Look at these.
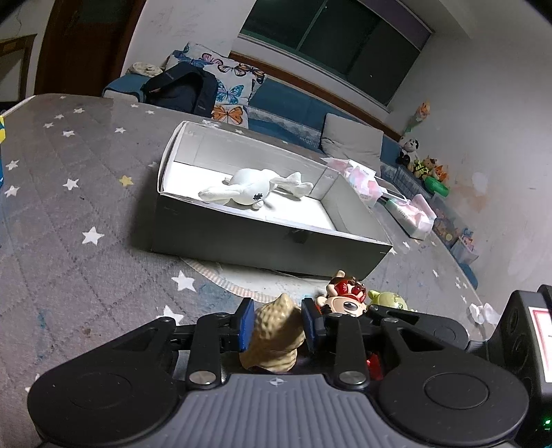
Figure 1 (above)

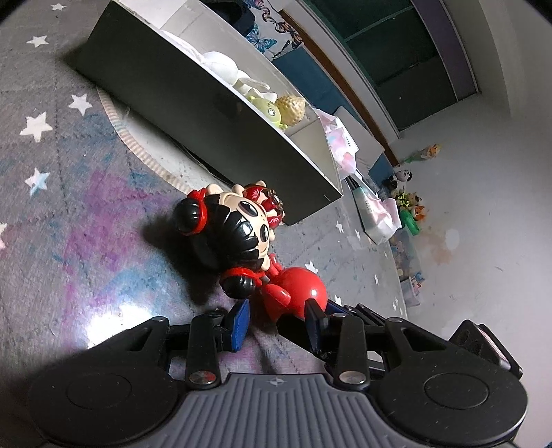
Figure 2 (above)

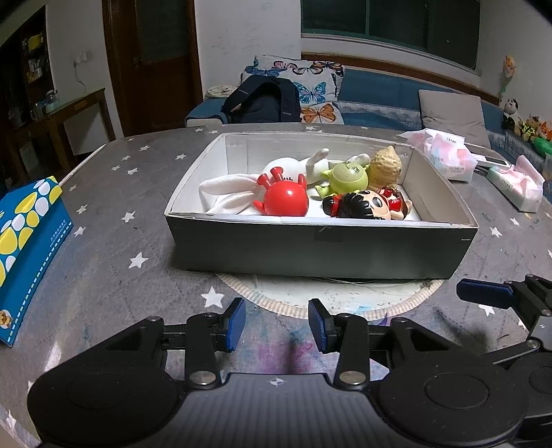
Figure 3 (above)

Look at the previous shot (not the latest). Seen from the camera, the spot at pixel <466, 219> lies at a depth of 184.8 centimeters.
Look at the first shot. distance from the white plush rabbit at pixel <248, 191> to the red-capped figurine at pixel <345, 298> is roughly 17.1 centimeters
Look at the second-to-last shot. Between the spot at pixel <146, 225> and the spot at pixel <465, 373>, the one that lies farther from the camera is the spot at pixel <146, 225>.
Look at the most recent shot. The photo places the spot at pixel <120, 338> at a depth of 7.3 centimeters.
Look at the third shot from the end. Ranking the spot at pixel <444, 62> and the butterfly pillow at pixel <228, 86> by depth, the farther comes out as the spot at pixel <444, 62>.
